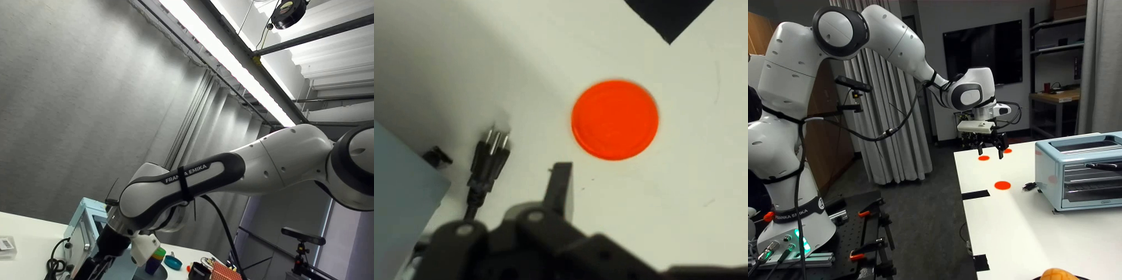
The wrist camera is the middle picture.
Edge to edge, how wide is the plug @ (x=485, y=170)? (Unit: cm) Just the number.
2.1
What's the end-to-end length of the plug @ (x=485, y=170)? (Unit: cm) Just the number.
6.5
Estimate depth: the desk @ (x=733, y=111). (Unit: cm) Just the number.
31.2
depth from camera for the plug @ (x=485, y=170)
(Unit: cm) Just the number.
31.1
